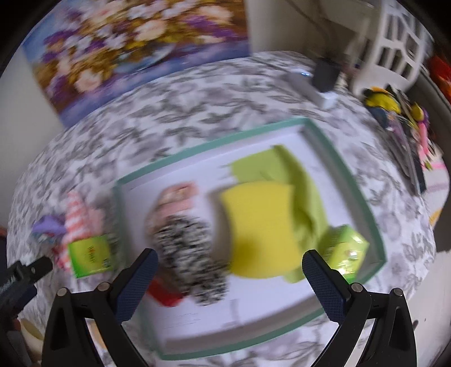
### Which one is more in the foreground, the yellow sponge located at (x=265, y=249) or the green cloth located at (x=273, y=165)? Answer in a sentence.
Between the yellow sponge located at (x=265, y=249) and the green cloth located at (x=273, y=165), the one that comes first in depth is the yellow sponge.

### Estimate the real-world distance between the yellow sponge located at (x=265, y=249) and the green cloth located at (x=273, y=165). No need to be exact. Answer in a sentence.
The vector from the yellow sponge located at (x=265, y=249) to the green cloth located at (x=273, y=165) has a length of 116 millimetres.

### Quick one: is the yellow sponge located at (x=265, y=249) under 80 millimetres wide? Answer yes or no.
Yes.

